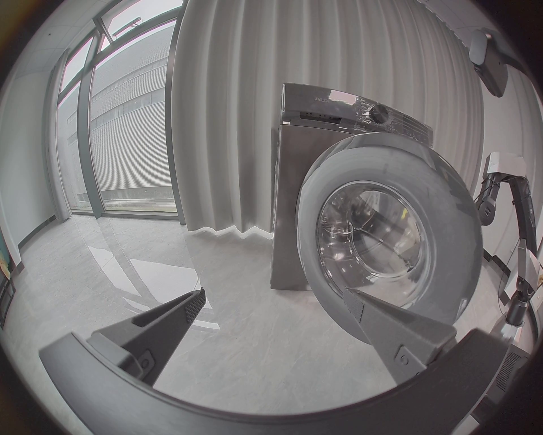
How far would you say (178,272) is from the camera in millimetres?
760

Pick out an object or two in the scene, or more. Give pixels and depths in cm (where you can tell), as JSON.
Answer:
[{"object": "tall window", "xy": [131, 124]}, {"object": "white pleated curtain", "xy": [227, 113], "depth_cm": 78.6}]

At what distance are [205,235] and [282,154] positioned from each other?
95.6 centimetres

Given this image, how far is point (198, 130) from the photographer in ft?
2.639

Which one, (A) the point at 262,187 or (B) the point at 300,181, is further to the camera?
(A) the point at 262,187

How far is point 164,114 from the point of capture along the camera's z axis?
2.782 feet

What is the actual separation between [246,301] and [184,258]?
1.719ft

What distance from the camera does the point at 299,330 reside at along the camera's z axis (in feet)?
1.715

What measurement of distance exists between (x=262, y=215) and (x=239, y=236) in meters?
0.250

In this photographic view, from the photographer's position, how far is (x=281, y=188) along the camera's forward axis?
0.461 metres

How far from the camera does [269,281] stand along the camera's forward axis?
2.507ft

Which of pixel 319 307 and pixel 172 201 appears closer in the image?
pixel 319 307

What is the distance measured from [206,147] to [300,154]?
714 millimetres

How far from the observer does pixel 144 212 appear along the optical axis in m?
1.291

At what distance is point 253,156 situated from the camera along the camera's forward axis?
0.912 m

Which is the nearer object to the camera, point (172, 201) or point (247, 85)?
point (247, 85)

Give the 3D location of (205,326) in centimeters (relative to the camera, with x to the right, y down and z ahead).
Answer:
(-28.2, 46.8, 50.8)

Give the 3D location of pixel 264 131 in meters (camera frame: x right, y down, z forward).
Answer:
(-0.042, -0.520, 0.817)
